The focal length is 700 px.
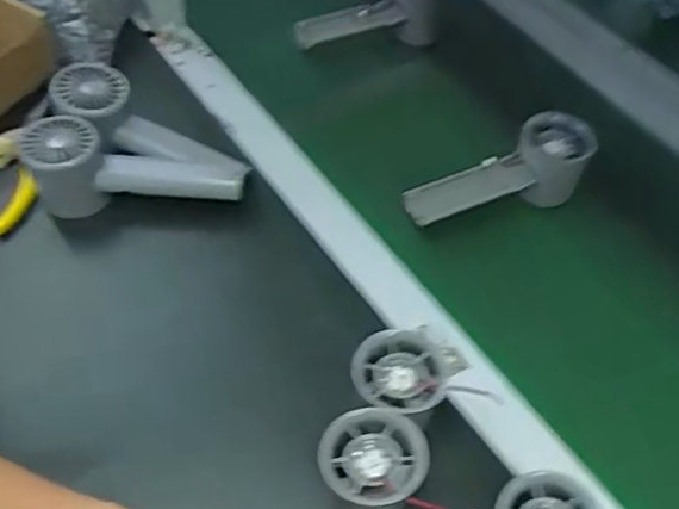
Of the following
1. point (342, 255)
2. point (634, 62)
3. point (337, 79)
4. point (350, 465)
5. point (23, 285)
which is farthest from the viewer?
point (634, 62)

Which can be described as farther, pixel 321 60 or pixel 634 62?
pixel 634 62

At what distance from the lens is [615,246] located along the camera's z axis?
59.1cm

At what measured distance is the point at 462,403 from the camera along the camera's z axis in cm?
41.3

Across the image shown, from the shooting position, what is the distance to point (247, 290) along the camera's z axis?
51.3 centimetres

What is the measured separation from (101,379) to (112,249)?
98 mm

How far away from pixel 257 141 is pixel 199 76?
8.2cm

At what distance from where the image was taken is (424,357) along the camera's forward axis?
0.43 metres

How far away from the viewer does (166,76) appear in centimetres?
62.9

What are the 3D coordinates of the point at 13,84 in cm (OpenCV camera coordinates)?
(-25.8, -13.3, 58.0)

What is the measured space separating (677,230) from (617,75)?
0.25 metres

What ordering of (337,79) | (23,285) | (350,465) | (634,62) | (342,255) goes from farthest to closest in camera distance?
(634,62) → (337,79) → (342,255) → (23,285) → (350,465)

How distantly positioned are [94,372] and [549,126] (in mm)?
406

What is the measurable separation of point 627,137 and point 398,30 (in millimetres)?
245

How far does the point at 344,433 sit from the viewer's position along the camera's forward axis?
1.282ft

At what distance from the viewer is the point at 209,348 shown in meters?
0.51

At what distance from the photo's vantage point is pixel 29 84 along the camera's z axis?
0.58 m

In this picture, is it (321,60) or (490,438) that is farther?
(321,60)

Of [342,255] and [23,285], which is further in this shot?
[342,255]

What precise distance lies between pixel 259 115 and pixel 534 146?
0.23m

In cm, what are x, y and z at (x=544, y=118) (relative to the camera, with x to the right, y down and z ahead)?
(17.1, -11.1, 58.4)

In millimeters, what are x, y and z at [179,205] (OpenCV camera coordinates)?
(-120, -36, 537)

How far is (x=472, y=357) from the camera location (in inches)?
19.35
